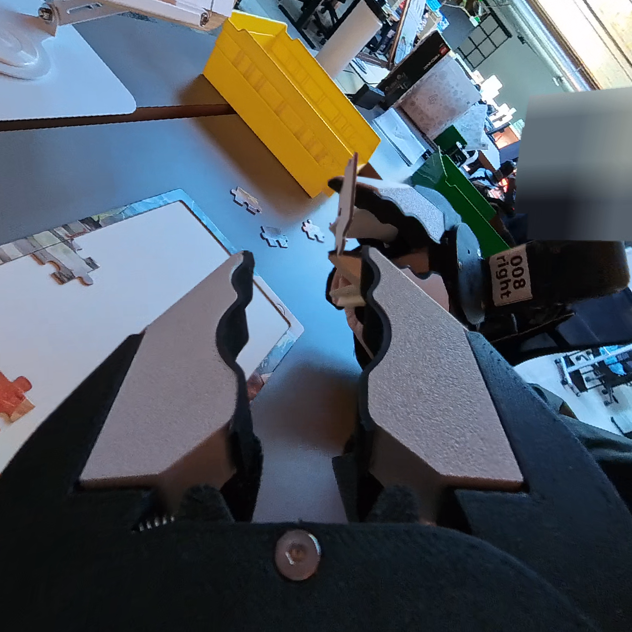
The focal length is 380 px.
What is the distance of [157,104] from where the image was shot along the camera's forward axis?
46.5 centimetres

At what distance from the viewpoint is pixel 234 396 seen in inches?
3.09

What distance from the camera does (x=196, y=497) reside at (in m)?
0.062

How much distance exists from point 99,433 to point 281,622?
45 millimetres

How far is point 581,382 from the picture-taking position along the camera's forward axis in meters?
4.333

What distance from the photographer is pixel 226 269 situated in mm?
118

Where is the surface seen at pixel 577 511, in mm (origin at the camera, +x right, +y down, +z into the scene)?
(40, 29, 62)

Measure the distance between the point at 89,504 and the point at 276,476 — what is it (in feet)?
0.973

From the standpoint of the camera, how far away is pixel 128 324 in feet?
1.006

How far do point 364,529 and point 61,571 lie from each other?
1.64 inches

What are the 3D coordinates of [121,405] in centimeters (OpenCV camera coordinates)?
(-3.8, 1.7, 7.6)

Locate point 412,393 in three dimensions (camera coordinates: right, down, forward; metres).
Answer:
(0.019, 0.015, 0.079)

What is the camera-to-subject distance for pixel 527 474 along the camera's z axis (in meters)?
0.066

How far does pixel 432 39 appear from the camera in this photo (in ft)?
3.706

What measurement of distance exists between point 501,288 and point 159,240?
30.5 centimetres

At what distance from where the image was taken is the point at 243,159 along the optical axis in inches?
21.40
